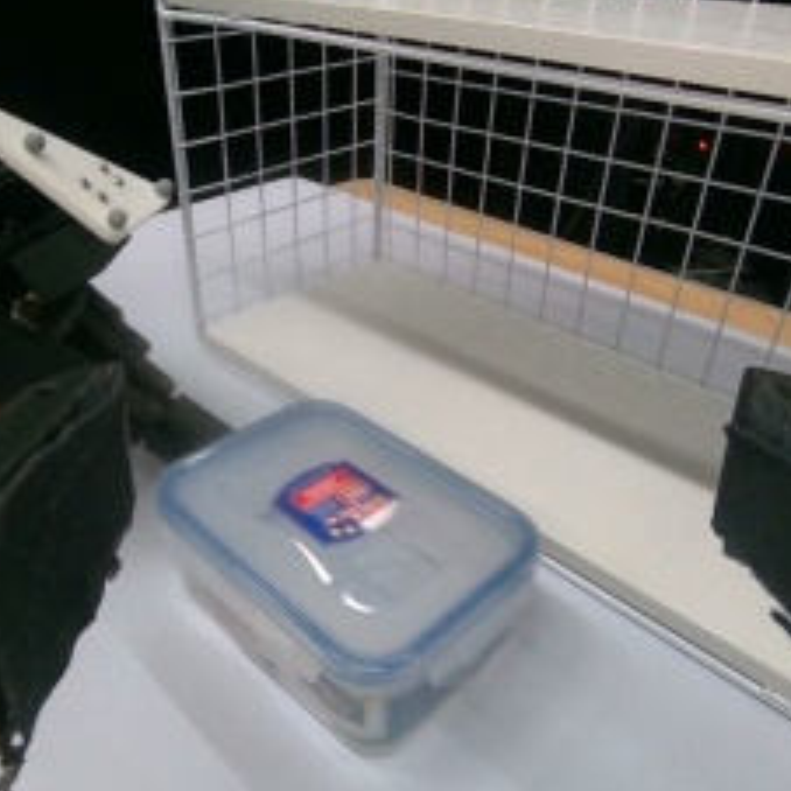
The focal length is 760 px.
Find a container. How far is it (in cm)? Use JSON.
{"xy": [358, 558], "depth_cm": 24.6}
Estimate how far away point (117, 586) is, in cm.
30.2
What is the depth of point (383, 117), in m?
0.512
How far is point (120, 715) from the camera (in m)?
0.253
